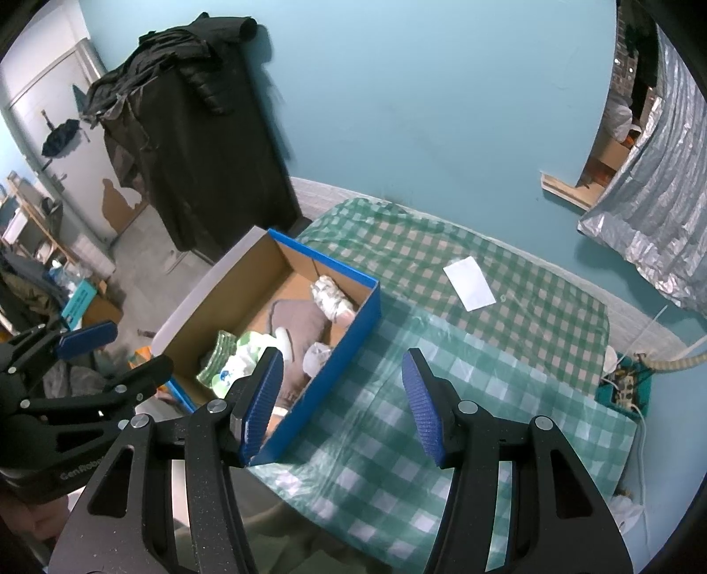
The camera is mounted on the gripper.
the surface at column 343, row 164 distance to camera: 98.8 cm
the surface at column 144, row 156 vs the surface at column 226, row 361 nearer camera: the surface at column 226, row 361
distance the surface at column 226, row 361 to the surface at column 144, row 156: 74.9 cm
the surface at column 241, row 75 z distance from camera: 70.7 cm
